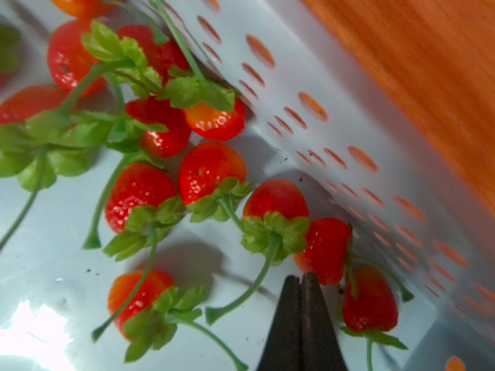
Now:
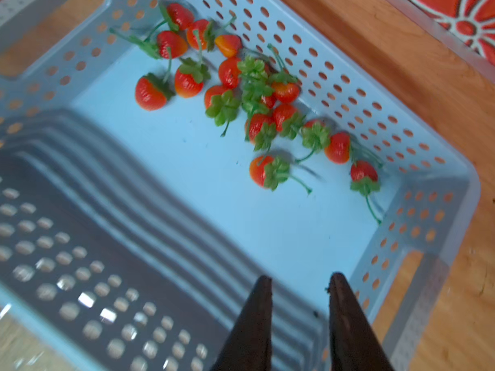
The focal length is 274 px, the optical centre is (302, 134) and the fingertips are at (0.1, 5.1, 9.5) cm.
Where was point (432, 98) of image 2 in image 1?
out of view
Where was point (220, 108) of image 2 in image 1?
[32, 154]
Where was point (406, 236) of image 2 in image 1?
out of view
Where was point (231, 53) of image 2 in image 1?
[77, 8]
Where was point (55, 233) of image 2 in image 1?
out of view
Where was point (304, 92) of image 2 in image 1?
[260, 121]
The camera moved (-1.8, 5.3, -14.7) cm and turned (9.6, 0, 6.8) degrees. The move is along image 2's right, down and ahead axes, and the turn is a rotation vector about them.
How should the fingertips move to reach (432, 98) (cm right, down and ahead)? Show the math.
In image 1: out of view, so can't triangulate
Depth ≈ 30.5 cm
Right of the camera ≈ 14.5 cm
Down from the camera ≈ -3.7 cm
Offset = (right, down, depth) − fingertips = (14.5, -3.7, 30.5) − (0.1, 5.1, 9.5) = (14.4, -8.8, 21.0) cm
Between the fingers? no
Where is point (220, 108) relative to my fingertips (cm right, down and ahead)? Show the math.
In image 1: (32, 154)
Lens distortion: small
Corrected for the turn = (32, 154) rotated by (-9.6, 0, -6.8) degrees = (29, 235)
Shift in x = 29 − 220 = -191 px
Pixels from centre = 29 − 302 = -273 px
Depth = (focal length × move right − pixels from centre × move ahead) ÷ shift = (274 × (-1.8) − (-273) × (-14.7)) ÷ (-191) = (-493.2 − 4013.1) ÷ (-191) = -4506.3 ÷ (-191) = 23.6 cm
Right of the camera ≈ -7.1 cm
Down from the camera ≈ -2.0 cm
Offset = (right, down, depth) − fingertips = (-7.1, -2.0, 23.6) − (0.1, 5.1, 9.5) = (-7.2, -7.1, 14.1) cm
Between the fingers? no
